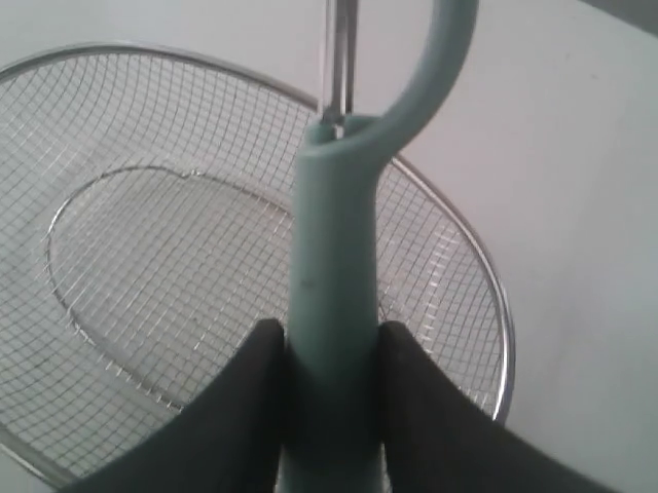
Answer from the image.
Question: What's the depth to point (x=585, y=444), in cm?
Answer: 28.6 cm.

Question: Of point (x=525, y=281) and point (x=410, y=16), which sits deeper in the scene?
Answer: Point (x=410, y=16).

Question: I want the one farther from the camera, point (x=371, y=278) or point (x=44, y=329).
Answer: Point (x=44, y=329).

Question: distance camera point (x=374, y=461)
Measure in cm.
Answer: 10.2 cm.

Question: From this vantage point, how far off is point (x=357, y=471), in cm?
Answer: 9.9 cm.

